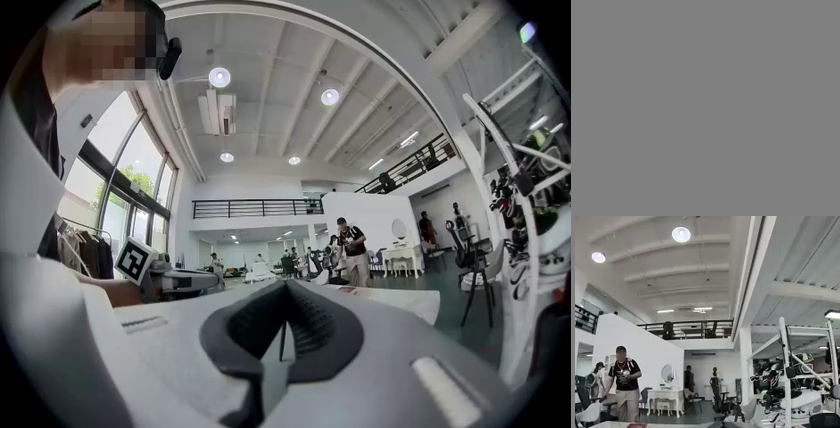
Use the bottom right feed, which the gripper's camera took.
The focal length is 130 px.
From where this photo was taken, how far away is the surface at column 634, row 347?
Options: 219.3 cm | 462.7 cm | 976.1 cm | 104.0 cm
462.7 cm
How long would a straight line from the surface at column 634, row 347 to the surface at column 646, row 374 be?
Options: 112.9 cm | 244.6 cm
112.9 cm
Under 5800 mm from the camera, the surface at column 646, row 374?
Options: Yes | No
Yes
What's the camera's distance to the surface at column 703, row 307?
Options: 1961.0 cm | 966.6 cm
966.6 cm
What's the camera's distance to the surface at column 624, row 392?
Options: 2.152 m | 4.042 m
2.152 m
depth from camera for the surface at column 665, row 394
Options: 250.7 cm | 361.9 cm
361.9 cm
